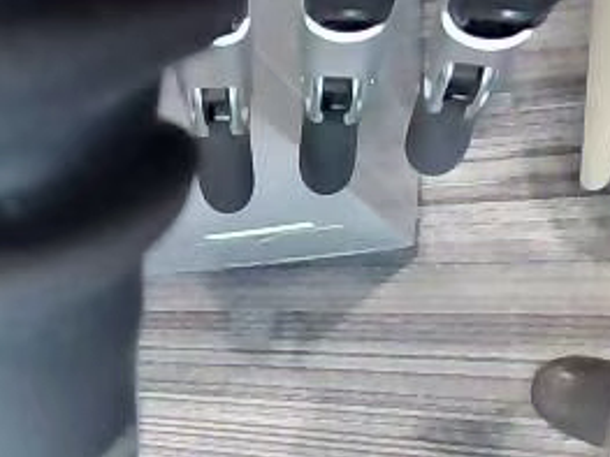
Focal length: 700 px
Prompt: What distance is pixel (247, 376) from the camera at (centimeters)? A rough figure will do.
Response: 70 cm

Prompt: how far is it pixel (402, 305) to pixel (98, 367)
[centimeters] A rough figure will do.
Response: 59 cm

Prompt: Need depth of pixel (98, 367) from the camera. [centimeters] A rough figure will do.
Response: 6 cm

